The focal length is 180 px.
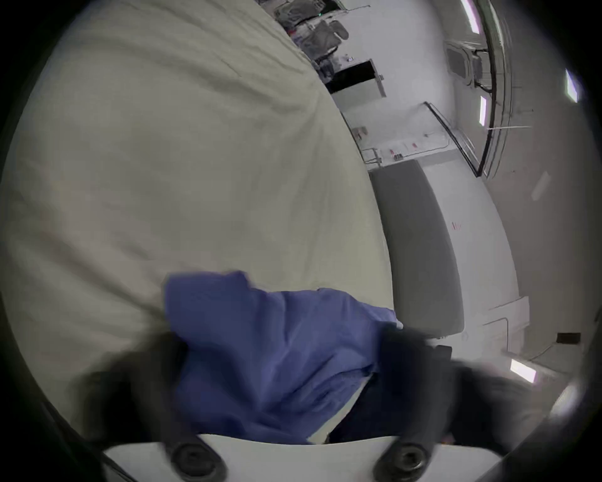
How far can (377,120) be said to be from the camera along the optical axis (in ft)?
19.642

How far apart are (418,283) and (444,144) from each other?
8387 millimetres

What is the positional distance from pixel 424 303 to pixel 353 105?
7.498 meters

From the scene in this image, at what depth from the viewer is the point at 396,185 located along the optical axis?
4.491ft

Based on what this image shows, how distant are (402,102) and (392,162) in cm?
271.9

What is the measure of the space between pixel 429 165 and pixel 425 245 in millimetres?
8026

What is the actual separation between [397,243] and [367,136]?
7.669 m

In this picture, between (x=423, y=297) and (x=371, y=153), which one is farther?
(x=371, y=153)

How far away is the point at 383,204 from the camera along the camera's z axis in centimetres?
138.1

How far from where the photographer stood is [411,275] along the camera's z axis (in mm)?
1090

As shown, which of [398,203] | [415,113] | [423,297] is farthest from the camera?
[415,113]

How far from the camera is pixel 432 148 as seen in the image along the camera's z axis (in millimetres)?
5720

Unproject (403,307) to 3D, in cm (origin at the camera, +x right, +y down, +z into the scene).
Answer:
(70.5, 45.3, 104.9)

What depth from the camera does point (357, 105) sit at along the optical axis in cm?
549.2

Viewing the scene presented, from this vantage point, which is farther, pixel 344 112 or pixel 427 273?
pixel 344 112

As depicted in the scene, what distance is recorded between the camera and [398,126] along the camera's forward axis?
19.744ft

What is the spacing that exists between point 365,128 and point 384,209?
23.372 ft

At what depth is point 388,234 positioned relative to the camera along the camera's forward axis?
1278 mm

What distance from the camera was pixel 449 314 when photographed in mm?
847

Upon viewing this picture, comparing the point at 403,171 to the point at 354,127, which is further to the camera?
the point at 354,127

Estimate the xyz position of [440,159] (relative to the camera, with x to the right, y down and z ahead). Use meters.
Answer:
(6.236, -3.706, 5.851)

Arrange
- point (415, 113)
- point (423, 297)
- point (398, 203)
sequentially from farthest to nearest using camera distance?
point (415, 113)
point (398, 203)
point (423, 297)

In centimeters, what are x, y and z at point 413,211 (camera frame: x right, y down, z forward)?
(88.9, -24.6, 121.8)
